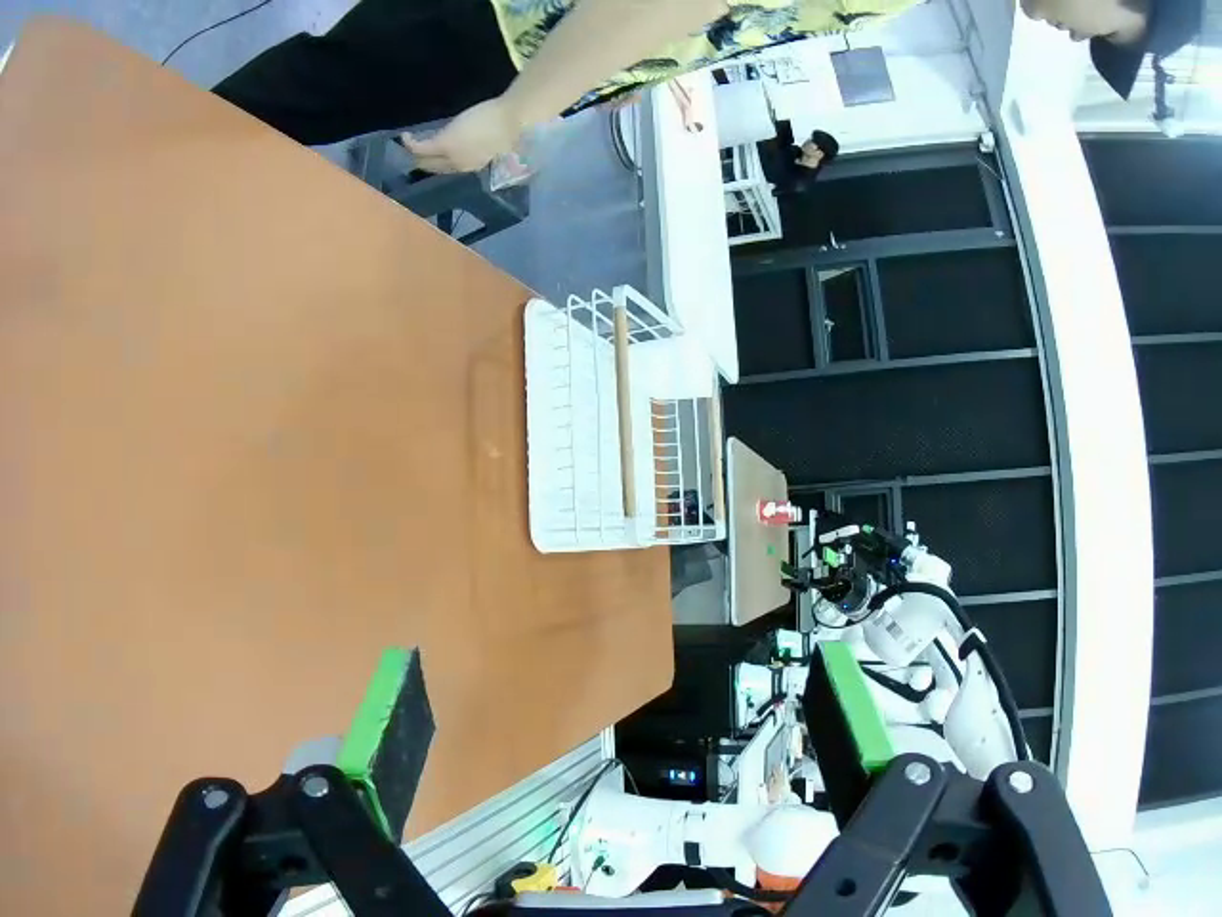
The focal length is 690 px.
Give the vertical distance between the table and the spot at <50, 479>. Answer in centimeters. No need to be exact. 0
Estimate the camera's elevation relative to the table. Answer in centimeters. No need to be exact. 40
